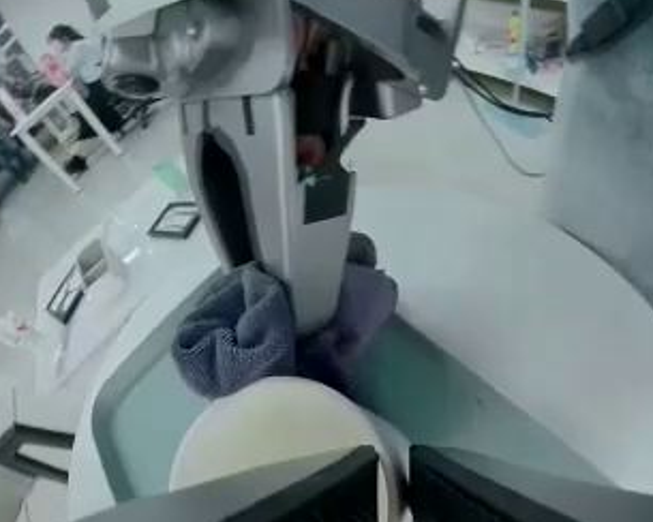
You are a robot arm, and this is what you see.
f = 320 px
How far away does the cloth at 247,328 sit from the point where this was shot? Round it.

~11 centimetres

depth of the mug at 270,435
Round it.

~12 centimetres

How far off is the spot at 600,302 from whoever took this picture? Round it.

~16 centimetres

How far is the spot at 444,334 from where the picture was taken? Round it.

~19 centimetres

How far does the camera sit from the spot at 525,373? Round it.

~15 centimetres

